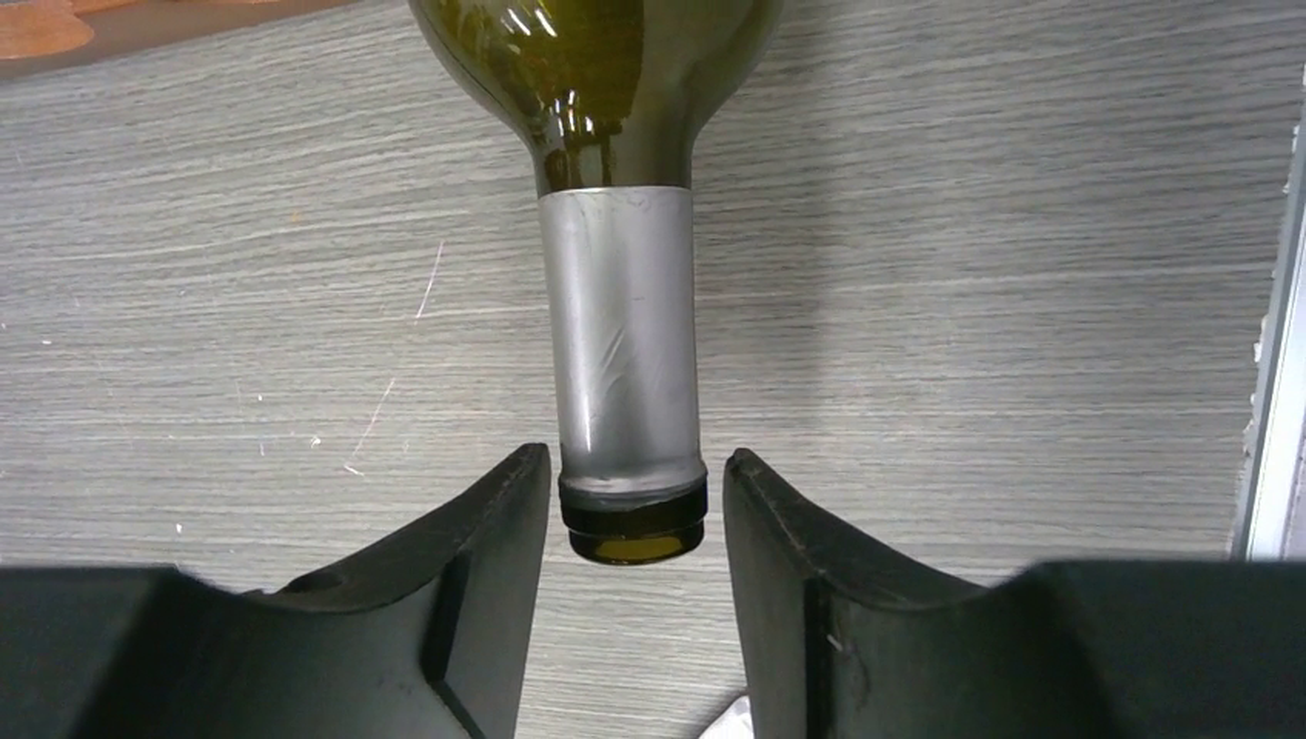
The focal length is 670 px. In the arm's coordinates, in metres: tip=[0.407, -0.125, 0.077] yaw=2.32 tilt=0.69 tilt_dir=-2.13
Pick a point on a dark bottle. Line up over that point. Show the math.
Dark bottle: pixel (606, 76)
Going straight down, the gripper lands at: (631, 458)
Error right in the image ≈ 0.000 m
Error up in the image ≈ 0.076 m
Image right, in the arm's axes = (cos(yaw), sin(yaw)) = (cos(2.32), sin(2.32)) = (-0.681, 0.732)
Image up, in the arm's axes = (-sin(yaw), cos(yaw)) = (-0.732, -0.681)
Move = error right · image right + error up · image up = 0.000 · (-0.681, 0.732) + 0.076 · (-0.732, -0.681) = (-0.056, -0.052) m
Target = tip + move = (0.407, -0.125) + (-0.056, -0.052) = (0.351, -0.177) m
Distance to move = √((-0.056)² + (-0.052)²) = 0.076 m
Already lined up (within 0.02 m)? 0.076 ≥ 0.02, so no
